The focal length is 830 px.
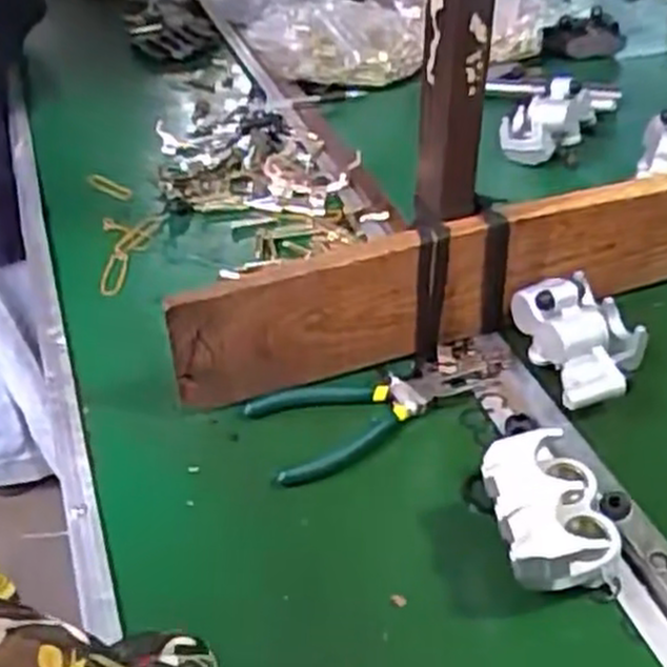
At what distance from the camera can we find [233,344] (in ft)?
1.70

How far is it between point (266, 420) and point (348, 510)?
93 millimetres

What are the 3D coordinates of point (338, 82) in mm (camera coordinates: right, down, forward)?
(6, -277, 937)

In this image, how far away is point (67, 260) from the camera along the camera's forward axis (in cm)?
67.8

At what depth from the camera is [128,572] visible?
0.45 meters

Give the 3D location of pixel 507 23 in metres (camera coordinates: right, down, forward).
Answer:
(0.206, -0.365, 0.997)

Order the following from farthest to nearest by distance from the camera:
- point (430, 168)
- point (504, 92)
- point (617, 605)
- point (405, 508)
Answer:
point (504, 92) → point (430, 168) → point (405, 508) → point (617, 605)

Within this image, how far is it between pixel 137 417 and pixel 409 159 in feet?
1.43

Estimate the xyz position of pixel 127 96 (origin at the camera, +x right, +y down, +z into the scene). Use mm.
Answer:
(-232, -267, 966)

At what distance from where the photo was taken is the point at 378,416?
0.54m

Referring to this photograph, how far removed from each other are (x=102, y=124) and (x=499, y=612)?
0.68 metres

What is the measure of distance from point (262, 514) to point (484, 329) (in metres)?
0.22

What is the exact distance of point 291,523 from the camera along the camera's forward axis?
18.63 inches

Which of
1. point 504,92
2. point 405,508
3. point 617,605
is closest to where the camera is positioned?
point 617,605

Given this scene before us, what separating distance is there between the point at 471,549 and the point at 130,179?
0.50 meters

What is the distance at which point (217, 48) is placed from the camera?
3.396 feet

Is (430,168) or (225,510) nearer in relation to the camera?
(225,510)

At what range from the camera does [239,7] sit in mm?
1079

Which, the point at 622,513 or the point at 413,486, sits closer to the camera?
the point at 622,513

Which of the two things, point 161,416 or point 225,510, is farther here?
point 161,416

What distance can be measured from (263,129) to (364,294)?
38.7 centimetres

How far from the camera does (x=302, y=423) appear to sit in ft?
1.76

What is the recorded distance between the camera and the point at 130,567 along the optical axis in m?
0.45
